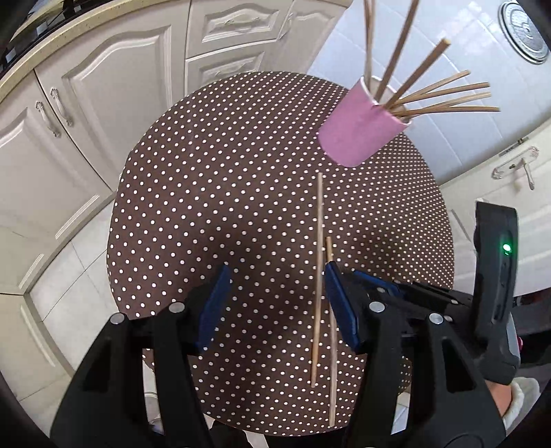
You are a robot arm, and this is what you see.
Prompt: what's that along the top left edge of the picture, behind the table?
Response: it's a row of white cabinets with metal handles.

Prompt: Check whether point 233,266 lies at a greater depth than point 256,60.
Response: no

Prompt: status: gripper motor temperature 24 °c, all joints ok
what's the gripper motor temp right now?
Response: 24 °c

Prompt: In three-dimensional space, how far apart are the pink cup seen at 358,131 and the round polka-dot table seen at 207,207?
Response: 189 mm

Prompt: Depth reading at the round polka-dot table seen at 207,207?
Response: 207 mm

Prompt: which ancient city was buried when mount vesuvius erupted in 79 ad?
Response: pompeii was buried by that eruption.

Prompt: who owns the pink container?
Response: i can't tell who owns it from a photo.

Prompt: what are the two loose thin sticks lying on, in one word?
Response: tablecloth

